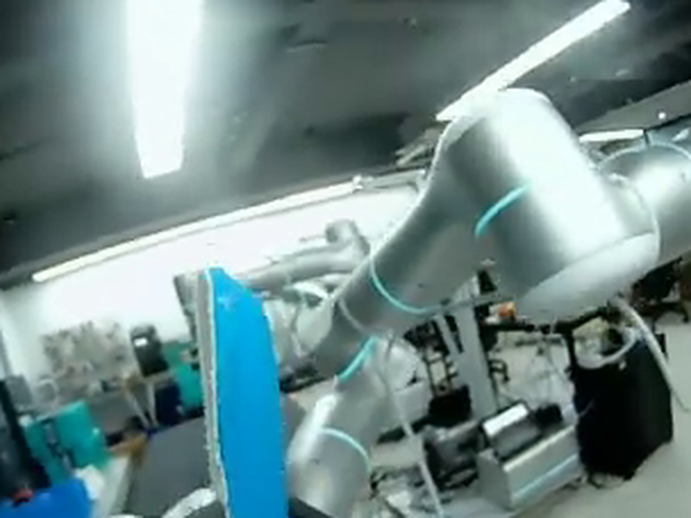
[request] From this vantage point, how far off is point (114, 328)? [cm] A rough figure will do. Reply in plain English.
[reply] From the viewpoint of this photo, point (114, 328) is 455 centimetres away.
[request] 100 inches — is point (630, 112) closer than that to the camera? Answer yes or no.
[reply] no
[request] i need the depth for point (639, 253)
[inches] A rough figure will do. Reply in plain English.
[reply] Looking through the camera, point (639, 253) is about 13 inches away.
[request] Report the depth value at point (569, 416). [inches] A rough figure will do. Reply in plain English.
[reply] Relative to the camera, point (569, 416) sits at a depth of 76 inches.
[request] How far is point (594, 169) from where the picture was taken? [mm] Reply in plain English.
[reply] In camera coordinates, point (594, 169) has a depth of 342 millimetres.
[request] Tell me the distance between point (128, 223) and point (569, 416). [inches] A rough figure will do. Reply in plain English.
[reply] The distance from point (128, 223) to point (569, 416) is 167 inches.
